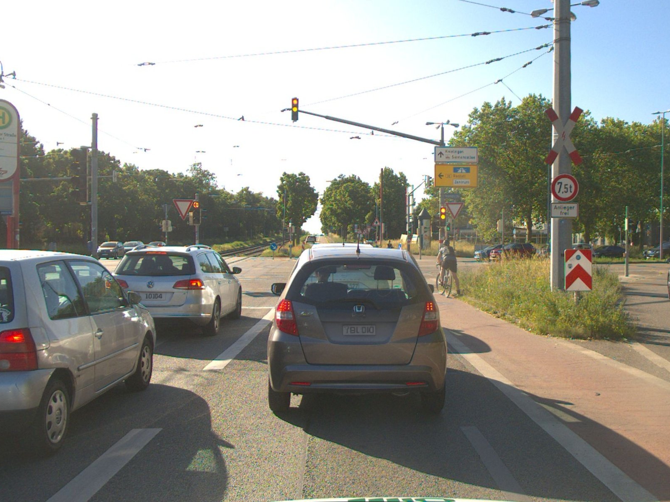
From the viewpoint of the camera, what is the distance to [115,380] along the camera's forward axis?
6394 mm

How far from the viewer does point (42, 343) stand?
490 cm

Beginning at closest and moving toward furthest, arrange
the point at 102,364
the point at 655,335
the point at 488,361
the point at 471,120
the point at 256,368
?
the point at 102,364 < the point at 256,368 < the point at 488,361 < the point at 655,335 < the point at 471,120

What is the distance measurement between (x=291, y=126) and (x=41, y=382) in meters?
18.7

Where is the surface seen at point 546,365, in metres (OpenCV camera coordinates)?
(2.84, 1.47, 8.98)

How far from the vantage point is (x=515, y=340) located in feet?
37.5

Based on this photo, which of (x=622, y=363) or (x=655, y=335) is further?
(x=655, y=335)

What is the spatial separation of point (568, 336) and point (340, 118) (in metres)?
17.7

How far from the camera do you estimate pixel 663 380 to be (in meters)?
7.99

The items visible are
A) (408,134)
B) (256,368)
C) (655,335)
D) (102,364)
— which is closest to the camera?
(102,364)

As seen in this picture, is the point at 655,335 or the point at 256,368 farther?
the point at 655,335

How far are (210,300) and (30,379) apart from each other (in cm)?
655

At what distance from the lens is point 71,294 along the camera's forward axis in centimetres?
557

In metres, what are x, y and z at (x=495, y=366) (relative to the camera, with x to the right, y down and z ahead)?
(2.12, 1.45, 8.86)

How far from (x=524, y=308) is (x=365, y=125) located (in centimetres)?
1550

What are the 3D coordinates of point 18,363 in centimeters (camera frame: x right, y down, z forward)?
(-223, 76, 489)

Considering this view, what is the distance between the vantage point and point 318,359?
589cm

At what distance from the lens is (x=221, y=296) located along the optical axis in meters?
12.2

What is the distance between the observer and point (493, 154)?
74.7m

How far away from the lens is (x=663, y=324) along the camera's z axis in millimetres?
13950

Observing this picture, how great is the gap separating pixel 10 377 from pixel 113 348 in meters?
1.39

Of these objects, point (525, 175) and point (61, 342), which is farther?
point (525, 175)

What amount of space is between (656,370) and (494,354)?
2.20 m
